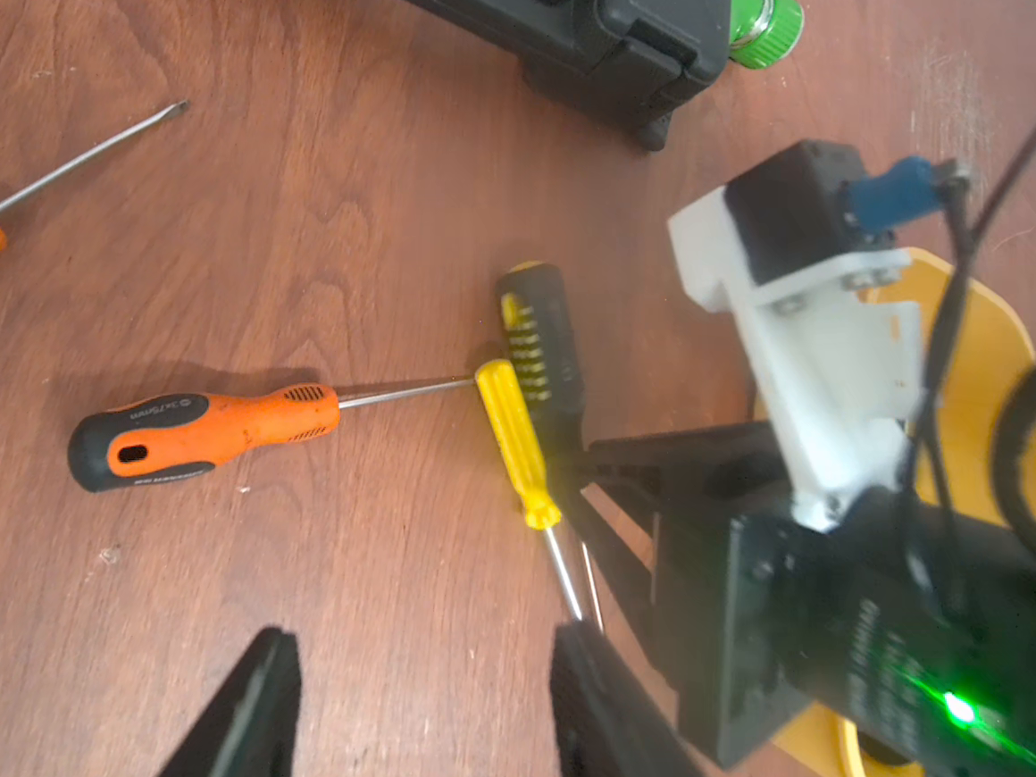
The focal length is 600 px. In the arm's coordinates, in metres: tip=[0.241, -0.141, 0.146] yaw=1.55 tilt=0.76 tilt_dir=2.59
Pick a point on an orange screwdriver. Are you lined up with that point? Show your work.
Orange screwdriver: pixel (155, 440)
Spot straight below the gripper: (265, 512)
Error right in the picture ≈ -0.039 m
Error up in the picture ≈ 0.026 m
Picture right, in the arm's axes = (cos(yaw), sin(yaw)) = (cos(1.55), sin(1.55)) = (0.021, 1.000)
Picture up, in the arm's axes = (-sin(yaw), cos(yaw)) = (-1.000, 0.021)
Move = error right · picture right + error up · picture up = -0.039 · (0.021, 1.000) + 0.026 · (-1.000, 0.021) = (-0.027, -0.038) m
New position = tip + move = (0.241, -0.141) + (-0.027, -0.038) = (0.214, -0.179) m
Length of the move = √((-0.027)² + (-0.038)²) = 0.047 m
Lined up (within 0.02 m)? 0.047 ≥ 0.02, so no
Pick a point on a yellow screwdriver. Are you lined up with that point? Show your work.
Yellow screwdriver: pixel (495, 378)
Spot straight below the gripper: (265, 512)
Error right in the picture ≈ 0.088 m
Error up in the picture ≈ 0.047 m
Picture right, in the arm's axes = (cos(yaw), sin(yaw)) = (cos(1.55), sin(1.55)) = (0.021, 1.000)
Picture up, in the arm's axes = (-sin(yaw), cos(yaw)) = (-1.000, 0.021)
Move = error right · picture right + error up · picture up = 0.088 · (0.021, 1.000) + 0.047 · (-1.000, 0.021) = (-0.045, 0.089) m
New position = tip + move = (0.241, -0.141) + (-0.045, 0.089) = (0.196, -0.052) m
Length of the move = √((-0.045)² + 0.089²) = 0.100 m
Lined up (within 0.02 m)? 0.100 ≥ 0.02, so no
